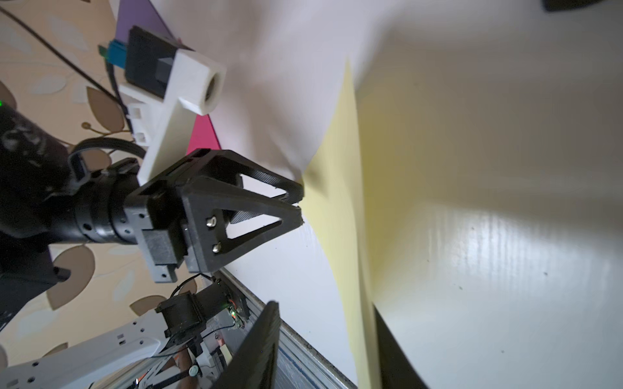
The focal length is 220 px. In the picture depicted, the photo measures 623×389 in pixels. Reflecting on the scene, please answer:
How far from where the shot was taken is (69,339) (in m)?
0.60

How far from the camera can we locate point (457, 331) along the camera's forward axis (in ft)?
0.44

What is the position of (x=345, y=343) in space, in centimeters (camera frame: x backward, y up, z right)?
(-22.6, -14.7, 3.1)

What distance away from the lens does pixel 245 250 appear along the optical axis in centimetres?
17.4

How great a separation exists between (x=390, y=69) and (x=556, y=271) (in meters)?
0.11

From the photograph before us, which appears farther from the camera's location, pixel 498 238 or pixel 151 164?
pixel 151 164

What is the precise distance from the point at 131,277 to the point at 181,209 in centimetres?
74.4

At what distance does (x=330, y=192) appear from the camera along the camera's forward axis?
0.552 ft

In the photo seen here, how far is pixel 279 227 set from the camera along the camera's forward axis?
0.17 metres

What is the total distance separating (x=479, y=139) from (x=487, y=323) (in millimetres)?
95

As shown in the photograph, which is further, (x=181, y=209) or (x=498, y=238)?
(x=181, y=209)

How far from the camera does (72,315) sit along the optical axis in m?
0.59

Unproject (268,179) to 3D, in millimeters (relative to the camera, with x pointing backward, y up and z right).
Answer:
(-184, 10, -39)

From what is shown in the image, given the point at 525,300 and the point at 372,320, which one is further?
the point at 525,300

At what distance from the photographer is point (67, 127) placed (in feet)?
1.83

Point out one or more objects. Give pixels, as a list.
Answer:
- paper [341,209]

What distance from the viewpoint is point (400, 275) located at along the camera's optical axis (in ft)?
0.49

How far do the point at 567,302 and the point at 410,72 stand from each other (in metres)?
0.12
